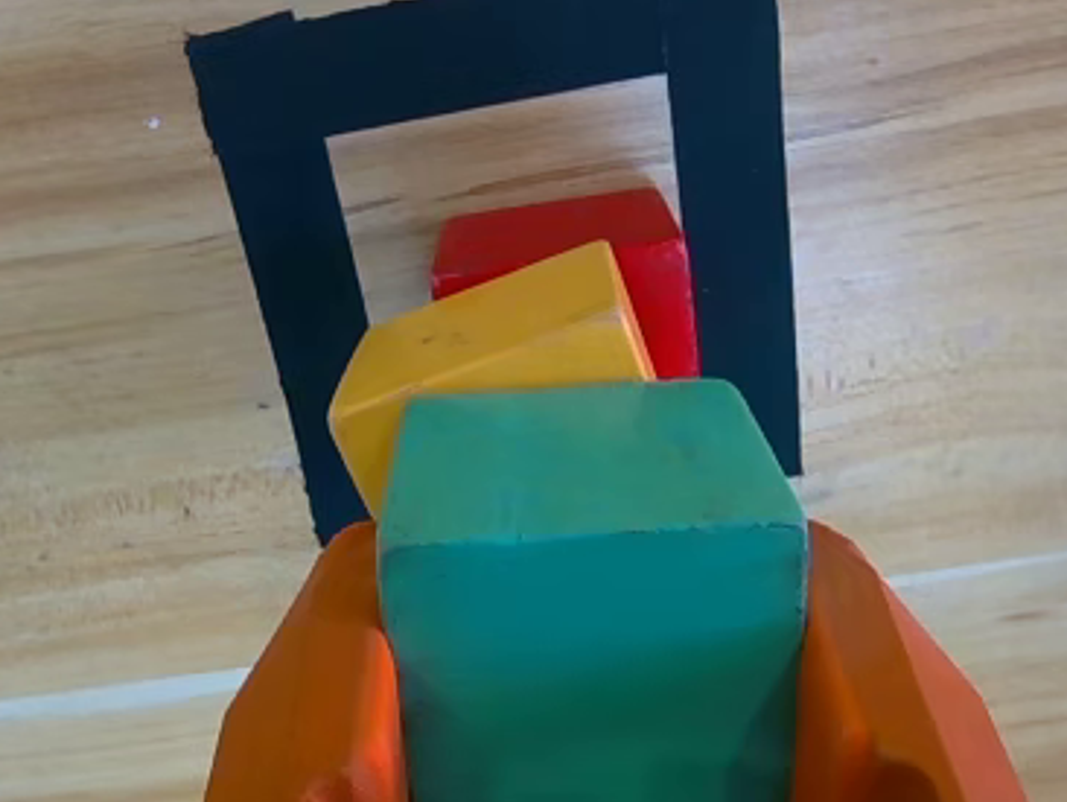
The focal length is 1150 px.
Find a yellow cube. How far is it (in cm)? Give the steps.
Pixel: (552, 325)
Edge pixels: (337, 439), (624, 296)
Apparent span = sqrt((624 - 337)^2 + (439 - 296)^2) = 321 px
Real span: about 4.0 cm
Depth = focal length * real span / apparent span = 1150 * 4.0 / 321 = 14.3 cm
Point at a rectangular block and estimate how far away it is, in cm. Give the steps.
Pixel: (596, 543)
Edge pixels: (389, 631), (802, 606)
Apparent span = sqrt((802 - 389)^2 + (631 - 606)^2) = 414 px
Real span: about 4.2 cm
Depth = focal length * real span / apparent span = 1150 * 4.2 / 414 = 11.7 cm
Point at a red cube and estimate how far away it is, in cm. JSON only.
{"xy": [488, 246], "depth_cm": 19.1}
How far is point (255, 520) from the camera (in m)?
0.24
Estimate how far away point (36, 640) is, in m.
0.26
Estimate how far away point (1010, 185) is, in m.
0.21
